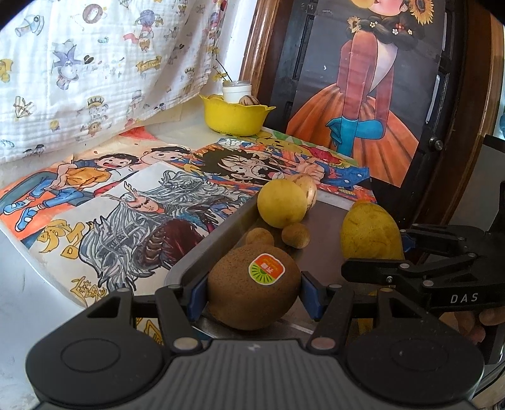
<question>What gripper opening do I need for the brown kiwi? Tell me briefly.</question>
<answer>Just about 2.3 inches.</answer>
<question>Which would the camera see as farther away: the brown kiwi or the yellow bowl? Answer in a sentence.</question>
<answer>That's the yellow bowl.</answer>
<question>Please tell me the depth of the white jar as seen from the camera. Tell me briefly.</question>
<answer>21.9 inches or so.</answer>
